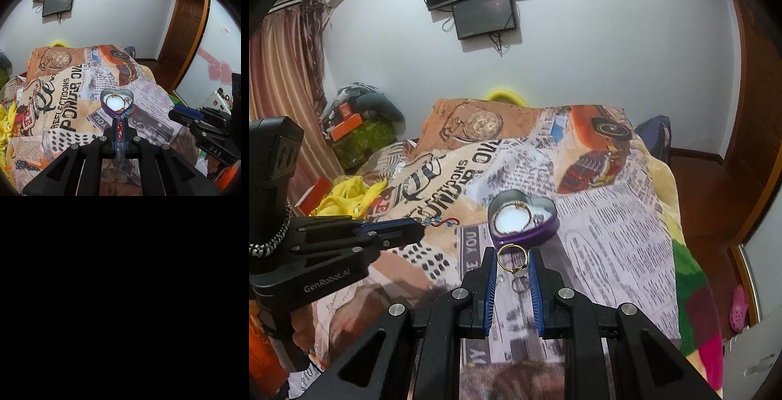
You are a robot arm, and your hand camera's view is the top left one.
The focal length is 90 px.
The spot at [65, 102] and the spot at [154, 115]: which is further from the camera?
(A) the spot at [65, 102] (B) the spot at [154, 115]
B
depth from camera for the purple heart-shaped tin located at [116, 100]
(A) 541 mm (B) 272 mm (C) 137 mm
B
Determine whether the bed located at [63, 93] or the spot at [85, 72] is closer to the camera.
(A) the spot at [85, 72] (B) the bed located at [63, 93]
B
The spot at [71, 102] is how far from the camera?
(A) 227 mm (B) 67 mm (C) 151 mm (D) 100 mm
A
Quick one: depth of the spot at [155, 115]?
(A) 413 mm (B) 269 mm
B
What's the as-the-crow-flies distance from the spot at [171, 134] to the bed located at [63, 93]?
(A) 356 mm (B) 546 mm
A
distance from camera to the spot at [123, 176]?
(A) 124 mm (B) 181 mm
A
